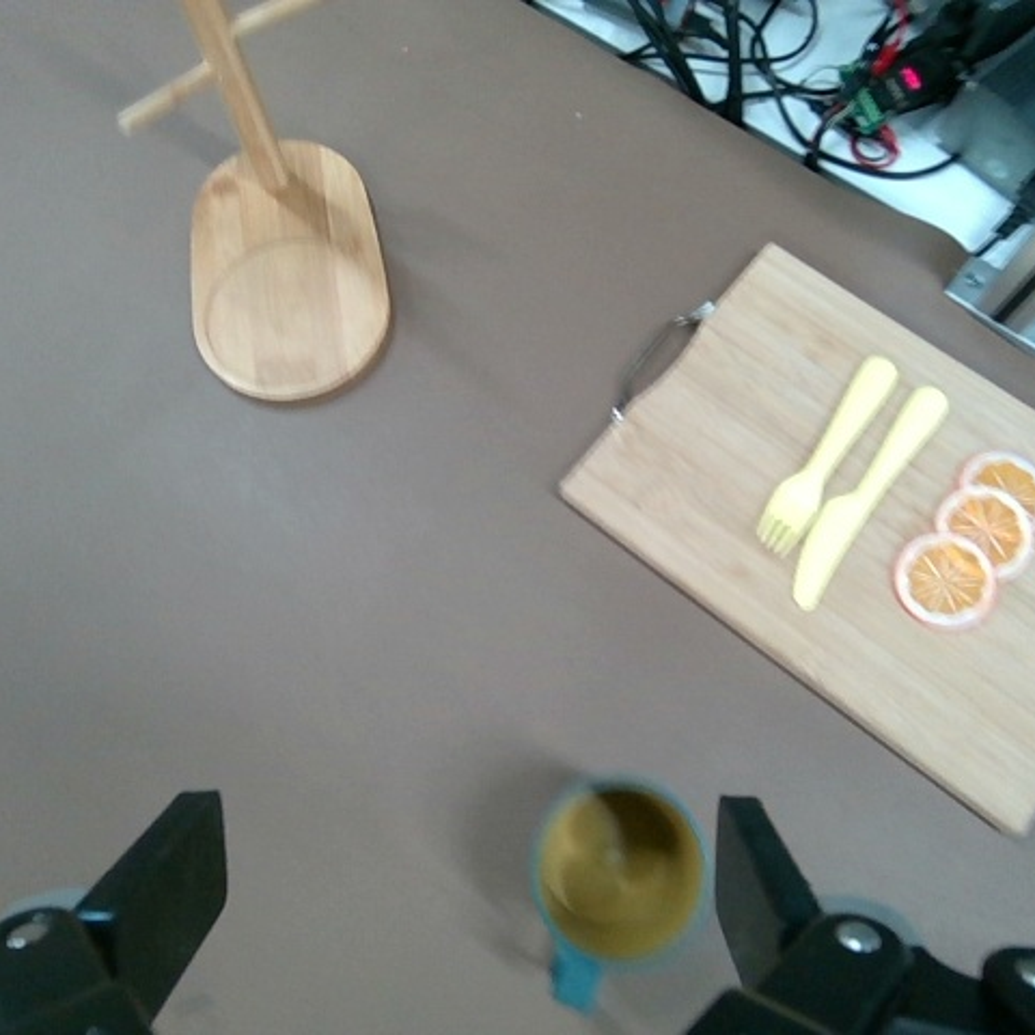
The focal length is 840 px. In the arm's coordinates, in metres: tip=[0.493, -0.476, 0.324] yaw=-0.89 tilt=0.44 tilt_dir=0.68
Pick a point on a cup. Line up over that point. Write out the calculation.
Cup: at (617, 867)
Where the gripper would land: (509, 836)
Offset right in the image ≈ 0.057 m
Offset up in the image ≈ -0.017 m
Image right, in the arm's axes = (cos(yaw), sin(yaw)) = (cos(-0.89), sin(-0.89)) = (0.629, -0.777)
Image up, in the arm's axes = (-sin(yaw), cos(yaw)) = (0.777, 0.629)
Move = offset right · image right + offset up · image up = 0.057 · (0.629, -0.777) + (-0.017) · (0.777, 0.629) = (0.023, -0.055) m
Target = tip + move = (0.493, -0.476) + (0.023, -0.055) = (0.516, -0.531) m
Length of the move = √(0.023² + (-0.055)²) = 0.060 m
Lined up before moving (within 0.02 m)? 0.060 ≥ 0.02, so no
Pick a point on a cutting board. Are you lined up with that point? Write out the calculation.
Cutting board: at (986, 706)
Where the gripper would land: (509, 836)
Offset right in the image ≈ 0.277 m
Offset up in the image ≈ 0.064 m
Image right, in the arm's axes = (cos(yaw), sin(yaw)) = (cos(-0.89), sin(-0.89)) = (0.629, -0.777)
Image up, in the arm's axes = (-sin(yaw), cos(yaw)) = (0.777, 0.629)
Move = offset right · image right + offset up · image up = 0.277 · (0.629, -0.777) + 0.064 · (0.777, 0.629) = (0.224, -0.175) m
Target = tip + move = (0.493, -0.476) + (0.224, -0.175) = (0.717, -0.651) m
Length of the move = √(0.224² + (-0.175)²) = 0.284 m
Lined up (within 0.02 m)? 0.284 ≥ 0.02, so no
